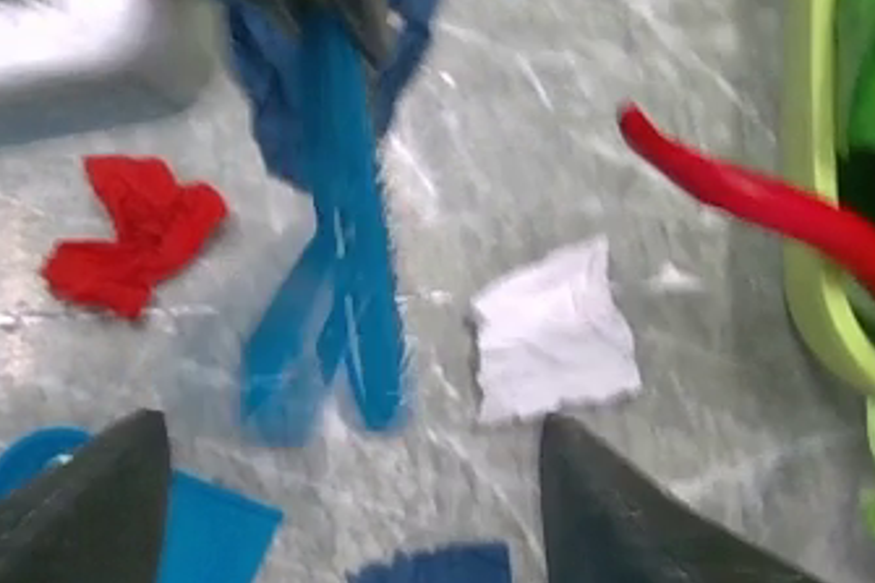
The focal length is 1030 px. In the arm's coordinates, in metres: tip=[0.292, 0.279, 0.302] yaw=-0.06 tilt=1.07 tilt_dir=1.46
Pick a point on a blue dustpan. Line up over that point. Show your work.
Blue dustpan: at (218, 537)
Where the gripper would land: (307, 490)
Offset right in the image ≈ -0.037 m
Offset up in the image ≈ -0.019 m
Image right, in the arm's axes = (cos(yaw), sin(yaw)) = (cos(-0.06), sin(-0.06)) = (0.998, -0.060)
Image up, in the arm's axes = (-sin(yaw), cos(yaw)) = (0.060, 0.998)
Move = offset right × image right + offset up × image up = -0.037 × (0.998, -0.060) + (-0.019) × (0.060, 0.998) = (-0.038, -0.017) m
New position = tip + move = (0.292, 0.279) + (-0.038, -0.017) = (0.254, 0.262) m
Distance to move = √((-0.038)² + (-0.017)²) = 0.042 m
Lined up to begin with (within 0.02 m)? 0.042 ≥ 0.02, so no
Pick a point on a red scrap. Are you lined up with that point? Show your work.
Red scrap: at (165, 218)
Where the gripper would land: (307, 490)
Offset right in the image ≈ -0.063 m
Offset up in the image ≈ 0.112 m
Image right, in the arm's axes = (cos(yaw), sin(yaw)) = (cos(-0.06), sin(-0.06)) = (0.998, -0.060)
Image up, in the arm's axes = (-sin(yaw), cos(yaw)) = (0.060, 0.998)
Move = offset right × image right + offset up × image up = -0.063 × (0.998, -0.060) + 0.112 × (0.060, 0.998) = (-0.056, 0.116) m
New position = tip + move = (0.292, 0.279) + (-0.056, 0.116) = (0.236, 0.395) m
Distance to move = √((-0.056)² + 0.116²) = 0.129 m
Lined up (within 0.02 m)? 0.129 ≥ 0.02, so no
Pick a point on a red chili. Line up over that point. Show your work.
Red chili: at (763, 202)
Where the gripper would land: (307, 490)
Offset right in the image ≈ 0.154 m
Offset up in the image ≈ 0.098 m
Image right, in the arm's axes = (cos(yaw), sin(yaw)) = (cos(-0.06), sin(-0.06)) = (0.998, -0.060)
Image up, in the arm's axes = (-sin(yaw), cos(yaw)) = (0.060, 0.998)
Move = offset right × image right + offset up × image up = 0.154 × (0.998, -0.060) + 0.098 × (0.060, 0.998) = (0.160, 0.089) m
New position = tip + move = (0.292, 0.279) + (0.160, 0.089) = (0.452, 0.368) m
Distance to move = √(0.160² + 0.089²) = 0.183 m
Lined up to begin with (within 0.02 m)? 0.183 ≥ 0.02, so no
